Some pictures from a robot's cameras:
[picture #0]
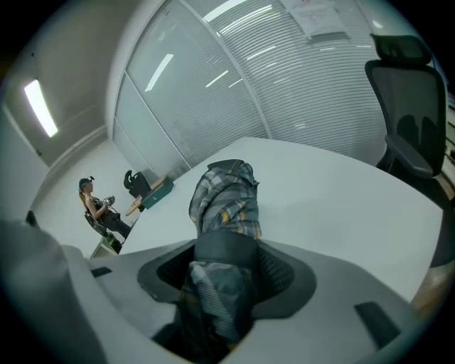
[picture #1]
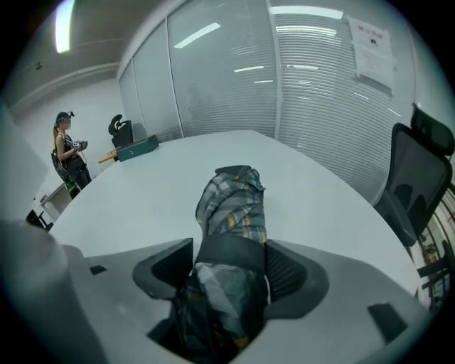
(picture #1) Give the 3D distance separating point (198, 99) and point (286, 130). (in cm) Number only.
83.8

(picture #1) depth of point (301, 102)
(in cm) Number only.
52.0

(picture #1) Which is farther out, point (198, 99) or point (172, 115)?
point (172, 115)

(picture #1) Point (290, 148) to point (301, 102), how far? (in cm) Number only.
47.5

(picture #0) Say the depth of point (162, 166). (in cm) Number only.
162.5

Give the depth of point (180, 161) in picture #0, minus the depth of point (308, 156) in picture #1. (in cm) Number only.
69.2

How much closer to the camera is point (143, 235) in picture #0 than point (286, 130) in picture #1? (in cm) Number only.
28.8

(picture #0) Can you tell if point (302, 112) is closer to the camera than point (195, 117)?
yes

